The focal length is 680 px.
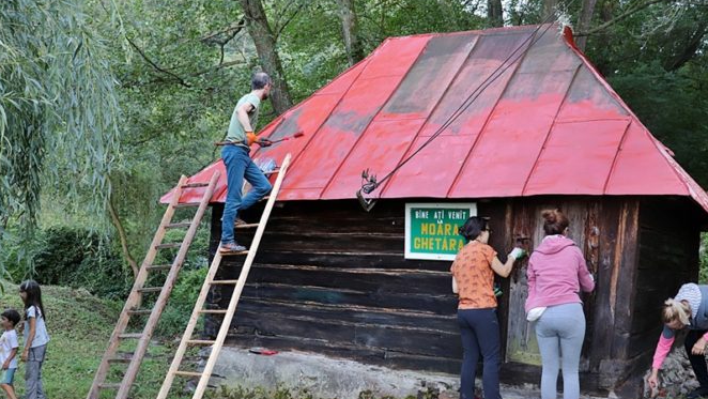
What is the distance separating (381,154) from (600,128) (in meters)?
2.20

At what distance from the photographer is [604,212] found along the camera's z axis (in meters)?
6.12

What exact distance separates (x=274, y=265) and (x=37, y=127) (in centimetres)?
308

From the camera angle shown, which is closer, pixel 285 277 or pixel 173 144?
pixel 285 277

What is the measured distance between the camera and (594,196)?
239 inches

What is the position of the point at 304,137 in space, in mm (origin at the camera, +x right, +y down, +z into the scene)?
(-593, -739, 8071)

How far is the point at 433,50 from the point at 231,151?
10.4ft

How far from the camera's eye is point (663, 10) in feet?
44.4

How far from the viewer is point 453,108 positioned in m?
7.37

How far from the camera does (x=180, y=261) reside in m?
6.78

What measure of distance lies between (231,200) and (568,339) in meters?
3.53

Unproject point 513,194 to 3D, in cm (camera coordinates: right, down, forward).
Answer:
(141, -5, 596)

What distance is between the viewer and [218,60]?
13.6 meters

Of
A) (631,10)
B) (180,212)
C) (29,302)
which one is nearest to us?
(29,302)

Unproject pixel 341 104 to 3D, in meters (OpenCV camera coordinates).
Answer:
(-0.15, -1.18, 8.39)

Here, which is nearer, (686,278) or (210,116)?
(686,278)

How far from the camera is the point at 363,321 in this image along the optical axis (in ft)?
23.8

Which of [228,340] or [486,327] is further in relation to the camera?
[228,340]

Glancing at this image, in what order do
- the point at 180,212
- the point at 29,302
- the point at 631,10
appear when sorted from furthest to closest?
the point at 180,212 → the point at 631,10 → the point at 29,302

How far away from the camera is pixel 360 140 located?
7553 millimetres

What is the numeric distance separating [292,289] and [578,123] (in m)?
3.58

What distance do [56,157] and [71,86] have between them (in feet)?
2.29

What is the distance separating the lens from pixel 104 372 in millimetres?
6641
